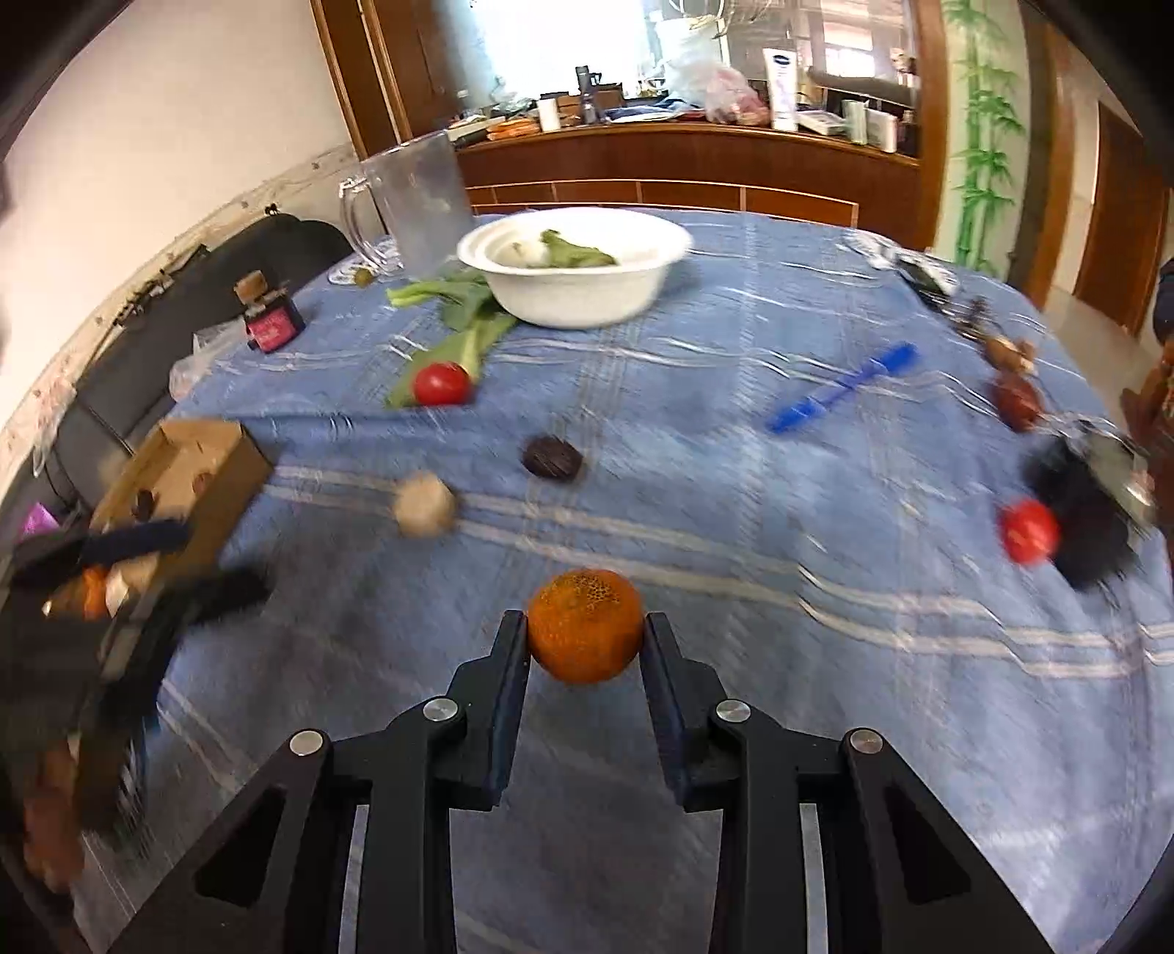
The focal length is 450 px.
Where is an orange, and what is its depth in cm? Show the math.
Position in the image: (585, 617)
Opposite edges: (528, 626), (642, 626)
Apparent size = 642 − 528 = 114 px
True size ≈ 2.9 cm
Distance from the camera = focal length × true size / apparent size = 450 × 2.9 / 114 = 11.4 cm
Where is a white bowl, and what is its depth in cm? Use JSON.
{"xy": [646, 243], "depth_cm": 27.5}
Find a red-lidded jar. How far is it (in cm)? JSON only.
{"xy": [271, 316], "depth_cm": 35.4}
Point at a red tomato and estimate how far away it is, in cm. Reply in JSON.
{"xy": [442, 382], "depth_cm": 22.8}
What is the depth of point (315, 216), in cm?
110.0
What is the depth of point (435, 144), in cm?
26.5
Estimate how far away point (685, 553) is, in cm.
16.6
